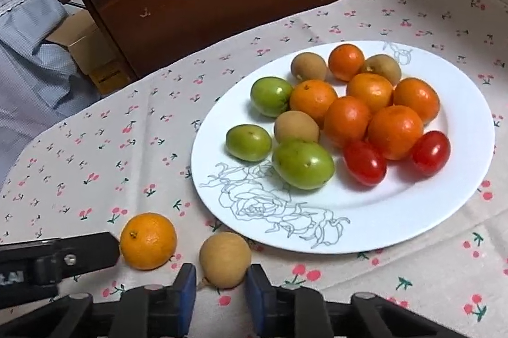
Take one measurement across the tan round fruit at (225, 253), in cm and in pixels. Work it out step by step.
Actual size ≈ 2.7 cm
Edges: (212, 285), (235, 233)
Size in the image = √((235 − 212)² + (285 − 233)²) = 57 px
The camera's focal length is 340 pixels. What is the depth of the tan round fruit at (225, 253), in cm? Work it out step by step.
Distance from the camera = focal length × actual size ÷ size in the image = 340 × 2.7 ÷ 57 = 16.1 cm
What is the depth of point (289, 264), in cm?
17.0
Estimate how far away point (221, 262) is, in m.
0.153
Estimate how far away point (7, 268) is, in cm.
10.0
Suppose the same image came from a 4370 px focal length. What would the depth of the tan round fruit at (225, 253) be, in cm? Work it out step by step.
Distance from the camera = focal length × actual size ÷ size in the image = 4370 × 2.7 ÷ 57 = 207.0 cm
